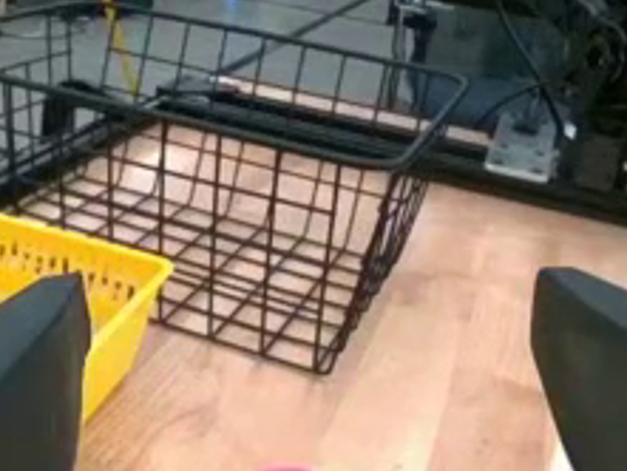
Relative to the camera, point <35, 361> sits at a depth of 0.084 m.
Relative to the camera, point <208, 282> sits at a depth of 0.524 m.
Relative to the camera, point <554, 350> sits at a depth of 0.107 m.
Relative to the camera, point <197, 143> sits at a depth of 0.752 m.
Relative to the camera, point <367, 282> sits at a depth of 0.512 m.
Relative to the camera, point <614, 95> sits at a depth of 0.722 m.
